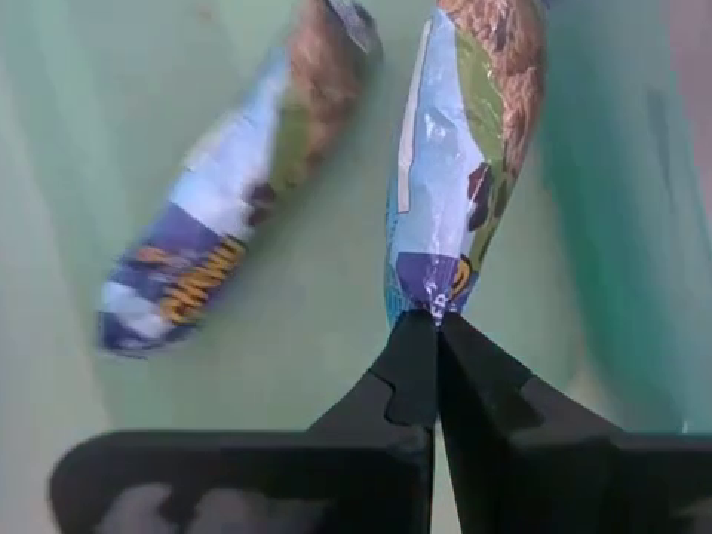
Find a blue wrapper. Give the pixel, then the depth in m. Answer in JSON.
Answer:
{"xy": [453, 163], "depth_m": 0.105}

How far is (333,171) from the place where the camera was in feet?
0.549

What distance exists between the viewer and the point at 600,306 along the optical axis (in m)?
0.157

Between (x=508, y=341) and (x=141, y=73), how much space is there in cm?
16.0

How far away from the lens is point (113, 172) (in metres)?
0.168

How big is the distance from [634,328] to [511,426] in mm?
107

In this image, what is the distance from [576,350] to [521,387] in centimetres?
11.4

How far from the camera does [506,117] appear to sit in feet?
0.357

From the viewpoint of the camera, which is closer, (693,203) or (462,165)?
(462,165)

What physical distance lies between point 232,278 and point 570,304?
4.78 inches

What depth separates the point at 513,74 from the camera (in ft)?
0.362

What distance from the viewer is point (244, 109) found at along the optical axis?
0.142m

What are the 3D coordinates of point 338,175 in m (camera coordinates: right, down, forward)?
(-0.006, -0.032, 0.168)

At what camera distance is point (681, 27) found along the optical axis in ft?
0.555

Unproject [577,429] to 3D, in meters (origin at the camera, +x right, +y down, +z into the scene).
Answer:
(0.029, 0.021, 0.060)

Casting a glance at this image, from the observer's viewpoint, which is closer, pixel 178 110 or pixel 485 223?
pixel 485 223

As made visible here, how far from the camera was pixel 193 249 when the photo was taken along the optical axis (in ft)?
0.467

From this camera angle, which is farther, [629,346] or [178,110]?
[178,110]
